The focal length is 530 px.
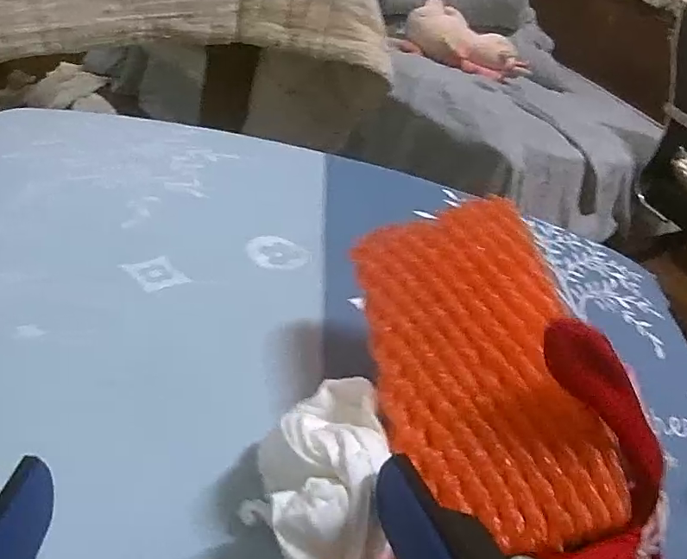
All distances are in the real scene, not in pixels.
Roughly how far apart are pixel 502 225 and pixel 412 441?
9.7cm

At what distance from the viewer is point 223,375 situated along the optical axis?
196 mm

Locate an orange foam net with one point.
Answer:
(472, 371)

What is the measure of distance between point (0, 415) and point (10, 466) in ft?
0.072

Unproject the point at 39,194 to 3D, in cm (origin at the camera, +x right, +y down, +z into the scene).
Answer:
(-16.8, -5.2, 26.2)

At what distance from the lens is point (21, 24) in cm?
38.8

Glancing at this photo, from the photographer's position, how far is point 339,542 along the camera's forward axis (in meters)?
0.113

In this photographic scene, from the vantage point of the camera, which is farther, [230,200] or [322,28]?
[322,28]

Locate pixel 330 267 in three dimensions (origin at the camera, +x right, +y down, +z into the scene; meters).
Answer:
(-0.007, -0.006, 0.275)

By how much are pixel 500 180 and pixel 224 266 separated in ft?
2.124

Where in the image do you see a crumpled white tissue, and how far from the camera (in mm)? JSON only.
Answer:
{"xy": [324, 473], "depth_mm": 124}

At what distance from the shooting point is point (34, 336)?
7.17 inches

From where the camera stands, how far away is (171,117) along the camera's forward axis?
158.6 centimetres

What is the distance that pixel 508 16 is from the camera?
1529 millimetres

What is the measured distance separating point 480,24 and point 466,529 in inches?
68.53

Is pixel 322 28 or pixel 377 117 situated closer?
pixel 322 28

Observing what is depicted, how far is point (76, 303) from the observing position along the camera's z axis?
0.203 meters

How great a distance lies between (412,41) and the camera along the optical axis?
1.235m

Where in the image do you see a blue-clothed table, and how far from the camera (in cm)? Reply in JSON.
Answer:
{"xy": [6, 318], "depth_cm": 18.4}

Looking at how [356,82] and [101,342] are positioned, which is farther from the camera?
[356,82]
